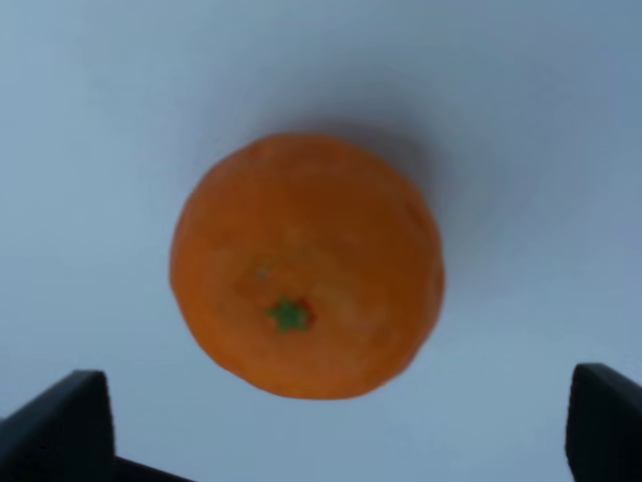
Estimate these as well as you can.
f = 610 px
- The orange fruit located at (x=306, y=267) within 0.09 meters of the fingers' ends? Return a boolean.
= True
